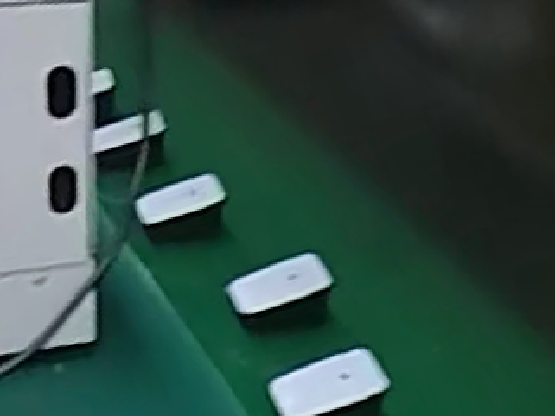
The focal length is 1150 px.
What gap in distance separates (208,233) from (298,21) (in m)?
0.92

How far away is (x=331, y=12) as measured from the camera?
1812 millimetres

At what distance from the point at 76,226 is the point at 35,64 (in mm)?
113

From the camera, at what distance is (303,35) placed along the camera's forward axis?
183.8 cm

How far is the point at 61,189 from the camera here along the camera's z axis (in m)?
0.72

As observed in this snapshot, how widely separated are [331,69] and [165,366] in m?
1.15

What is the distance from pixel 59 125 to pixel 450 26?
1.20 meters

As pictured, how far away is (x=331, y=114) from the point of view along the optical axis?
1907 mm

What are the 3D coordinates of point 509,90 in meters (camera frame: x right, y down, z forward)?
(0.354, -0.178, 1.838)

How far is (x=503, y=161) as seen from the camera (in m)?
1.88

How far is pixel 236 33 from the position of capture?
1.83 meters

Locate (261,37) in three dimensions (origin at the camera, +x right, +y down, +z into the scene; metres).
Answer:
(-0.026, -0.266, 1.837)

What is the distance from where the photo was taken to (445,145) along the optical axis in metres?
1.89

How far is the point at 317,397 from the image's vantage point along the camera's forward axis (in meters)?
0.73

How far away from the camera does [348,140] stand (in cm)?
191.9

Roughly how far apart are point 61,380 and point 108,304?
61mm

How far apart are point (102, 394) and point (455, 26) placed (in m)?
1.19

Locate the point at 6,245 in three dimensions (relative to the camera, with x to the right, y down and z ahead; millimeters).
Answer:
(-172, 24, 720)
